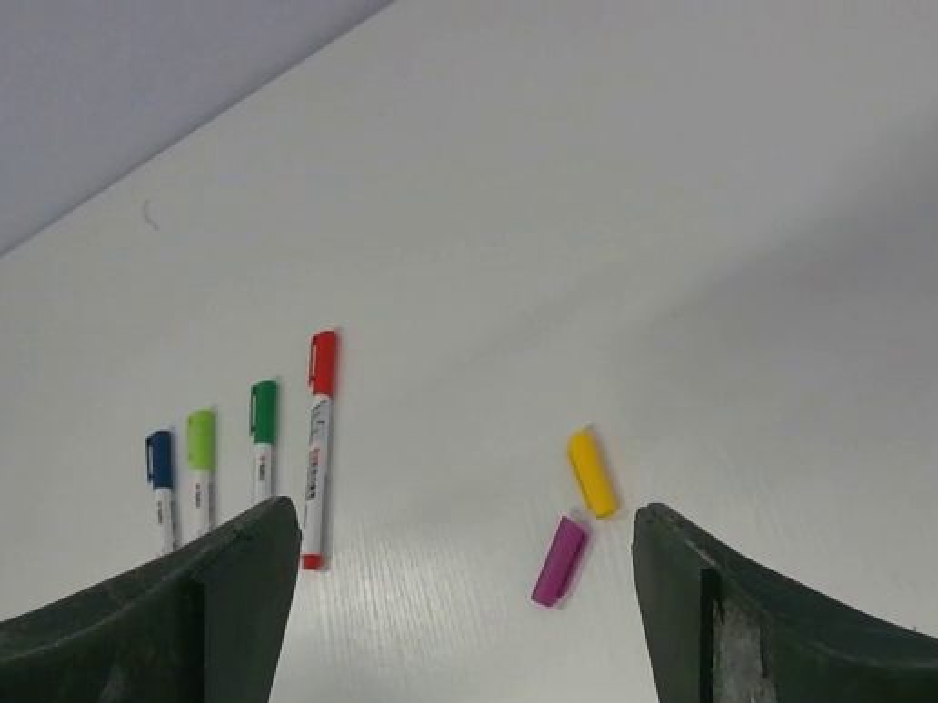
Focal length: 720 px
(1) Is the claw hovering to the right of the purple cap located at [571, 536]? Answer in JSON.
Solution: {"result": false}
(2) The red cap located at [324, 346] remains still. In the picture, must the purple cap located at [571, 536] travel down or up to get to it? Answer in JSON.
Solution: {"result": "up"}
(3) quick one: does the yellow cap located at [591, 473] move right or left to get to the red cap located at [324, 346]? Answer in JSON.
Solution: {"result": "left"}
